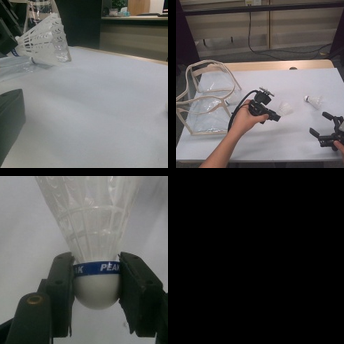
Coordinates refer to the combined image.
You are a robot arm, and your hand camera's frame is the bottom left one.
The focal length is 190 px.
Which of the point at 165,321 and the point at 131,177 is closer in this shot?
the point at 165,321

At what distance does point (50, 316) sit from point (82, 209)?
0.157ft

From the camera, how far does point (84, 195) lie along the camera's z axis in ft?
0.274

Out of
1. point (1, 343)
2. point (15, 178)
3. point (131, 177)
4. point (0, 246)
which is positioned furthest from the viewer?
point (15, 178)

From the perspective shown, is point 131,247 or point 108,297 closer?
point 108,297

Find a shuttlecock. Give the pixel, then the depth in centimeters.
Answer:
(96,230), 8.8 centimeters

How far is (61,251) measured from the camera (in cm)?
21.5

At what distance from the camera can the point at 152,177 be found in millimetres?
308

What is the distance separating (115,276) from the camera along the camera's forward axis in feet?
0.303

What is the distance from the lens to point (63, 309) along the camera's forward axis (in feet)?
0.250

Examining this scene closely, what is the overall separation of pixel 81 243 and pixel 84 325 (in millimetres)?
135

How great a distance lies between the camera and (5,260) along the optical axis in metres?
0.189

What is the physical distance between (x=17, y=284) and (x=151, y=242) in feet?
0.609

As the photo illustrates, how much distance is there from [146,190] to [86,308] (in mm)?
202

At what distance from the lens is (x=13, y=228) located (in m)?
0.202

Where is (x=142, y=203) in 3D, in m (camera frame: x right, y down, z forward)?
(0.086, -0.084, 0.284)

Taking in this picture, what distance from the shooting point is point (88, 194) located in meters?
0.083

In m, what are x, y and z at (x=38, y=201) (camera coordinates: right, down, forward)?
(-0.053, -0.068, 0.221)
